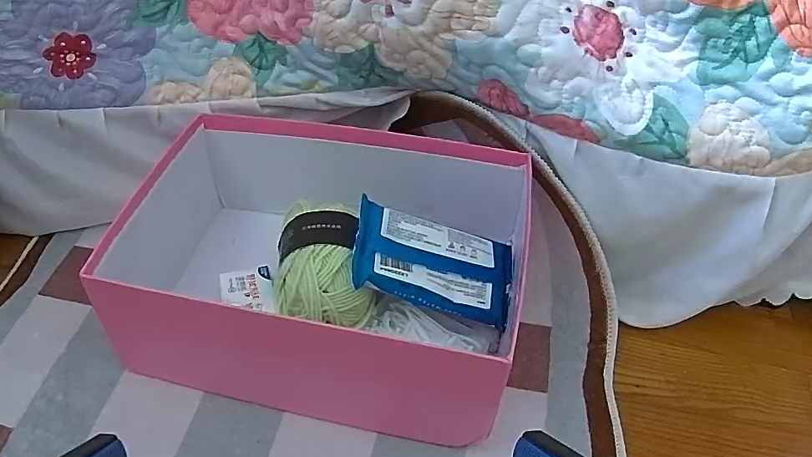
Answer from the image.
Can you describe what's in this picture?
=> An open pink box holding light green yarn, a blue packet and a few white items sits on a striped rug beside a bed with a floral quilt.
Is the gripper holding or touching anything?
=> No, the gripper's jaws are open and not holding or touching anything.
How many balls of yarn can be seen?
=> One ball of yarn.
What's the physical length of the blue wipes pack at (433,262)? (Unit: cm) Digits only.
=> 12.2
